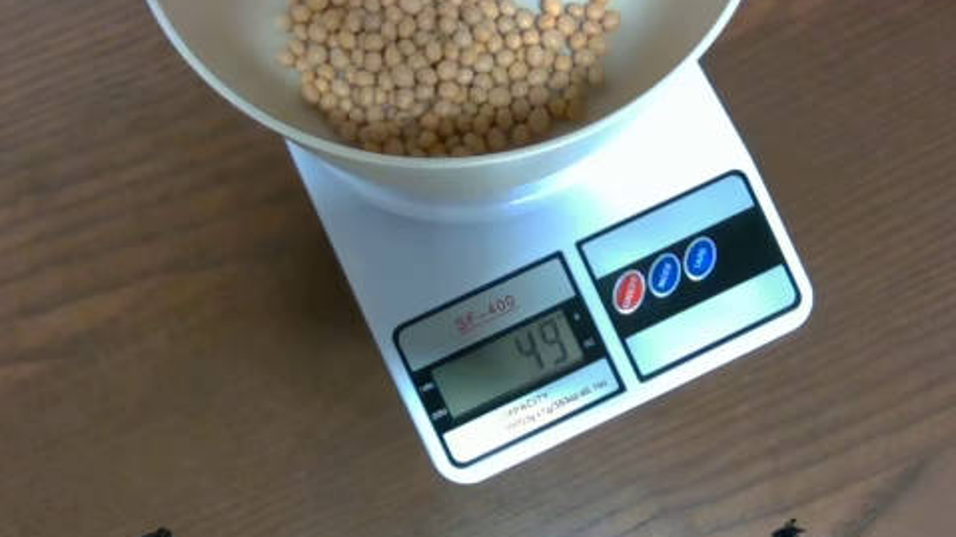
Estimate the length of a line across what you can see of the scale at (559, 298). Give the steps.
True span ≈ 15.0 cm
Edges: (368, 321), (745, 150)
Span in pixels = √((745 − 368)² + (321 − 150)²) = 414 px
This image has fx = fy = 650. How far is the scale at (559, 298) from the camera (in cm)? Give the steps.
Distance from the camera = focal length × true span / span in pixels = 650 × 15.0 / 414 = 23.6 cm
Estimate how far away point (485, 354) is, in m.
0.231
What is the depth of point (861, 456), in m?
0.241
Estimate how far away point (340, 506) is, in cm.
24.4
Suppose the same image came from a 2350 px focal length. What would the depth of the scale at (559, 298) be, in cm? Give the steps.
Distance from the camera = focal length × true span / span in pixels = 2350 × 15.0 / 414 = 85.1 cm
